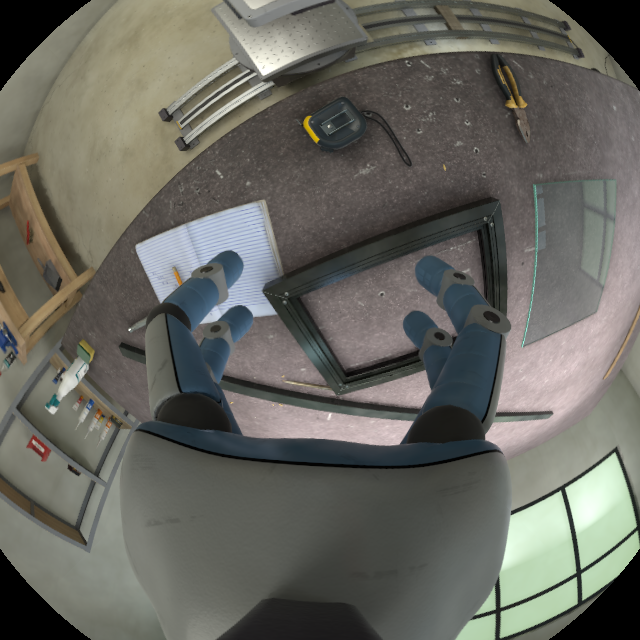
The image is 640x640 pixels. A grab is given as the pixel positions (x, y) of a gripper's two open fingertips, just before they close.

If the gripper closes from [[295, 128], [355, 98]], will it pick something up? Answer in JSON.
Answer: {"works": true}

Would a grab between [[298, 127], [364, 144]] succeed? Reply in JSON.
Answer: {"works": true}

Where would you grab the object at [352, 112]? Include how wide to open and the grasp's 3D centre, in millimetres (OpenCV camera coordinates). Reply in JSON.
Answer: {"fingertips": [[307, 146], [365, 111]], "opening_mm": 88, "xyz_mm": [20, -235, 222]}

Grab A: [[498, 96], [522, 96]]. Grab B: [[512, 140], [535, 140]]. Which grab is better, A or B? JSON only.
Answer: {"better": "A", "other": "off_balance"}

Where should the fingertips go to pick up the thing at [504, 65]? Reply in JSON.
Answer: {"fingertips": [[491, 91], [525, 92]]}

